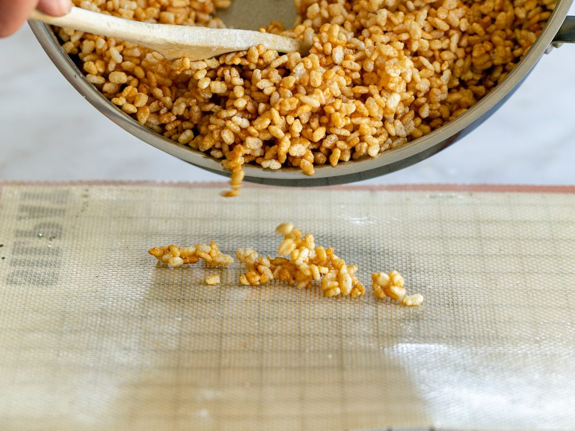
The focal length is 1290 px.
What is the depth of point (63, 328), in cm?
66.2
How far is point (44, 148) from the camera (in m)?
0.85
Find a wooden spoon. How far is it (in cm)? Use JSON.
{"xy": [172, 35], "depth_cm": 64.8}
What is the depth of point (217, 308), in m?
0.67
